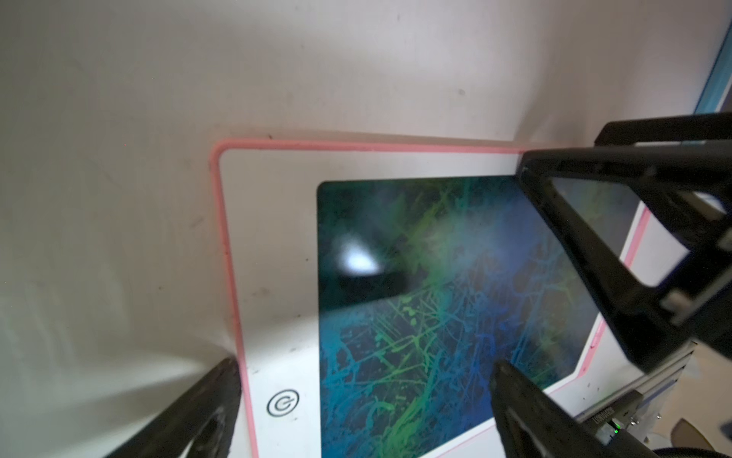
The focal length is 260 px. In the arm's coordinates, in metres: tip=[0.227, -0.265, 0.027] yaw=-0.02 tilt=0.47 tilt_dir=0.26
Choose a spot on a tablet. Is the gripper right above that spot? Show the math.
Tablet: at (402, 274)
Going straight down, the gripper lands at: (347, 341)
Gap right in the image ≈ 0.025 m
Gap up in the image ≈ 0.026 m
Image right, in the arm's axes = (cos(yaw), sin(yaw)) = (cos(-0.02), sin(-0.02)) = (1.000, -0.020)
Image up, in the arm's axes = (-sin(yaw), cos(yaw)) = (0.020, 1.000)
Move = gap right * image right + gap up * image up = 0.025 * (1.000, -0.020) + 0.026 * (0.020, 1.000) = (0.026, 0.025) m
New position = tip + move = (0.227, -0.265) + (0.026, 0.025) = (0.253, -0.240) m
Length of the move = sqrt(0.026^2 + 0.025^2) = 0.036 m
Lined up (within 0.02 m)? 0.036 >= 0.02, so no
